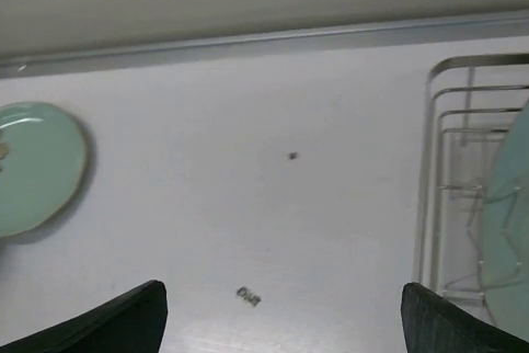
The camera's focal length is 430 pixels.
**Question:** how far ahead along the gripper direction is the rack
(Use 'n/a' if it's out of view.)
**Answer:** ~31.0 cm

